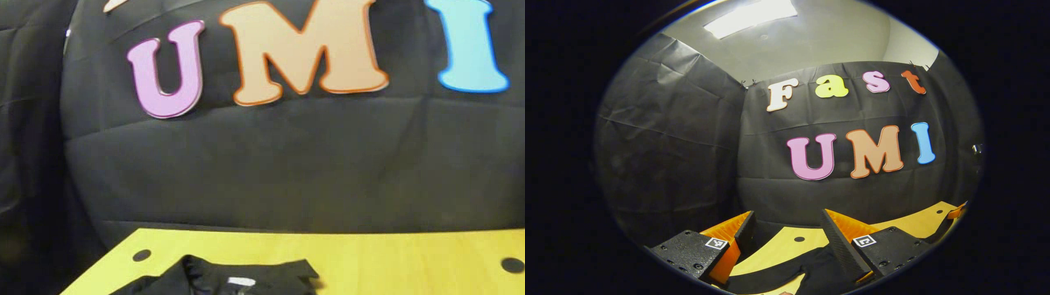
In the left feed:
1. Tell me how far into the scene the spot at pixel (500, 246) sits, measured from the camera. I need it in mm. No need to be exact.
429 millimeters.
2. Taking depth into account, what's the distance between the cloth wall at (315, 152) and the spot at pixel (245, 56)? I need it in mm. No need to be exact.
315 millimeters.
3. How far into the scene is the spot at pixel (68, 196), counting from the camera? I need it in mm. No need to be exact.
1018 millimeters.
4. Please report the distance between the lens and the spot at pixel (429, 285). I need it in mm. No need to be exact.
365 millimeters.
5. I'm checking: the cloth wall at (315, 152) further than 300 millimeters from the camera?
Yes.
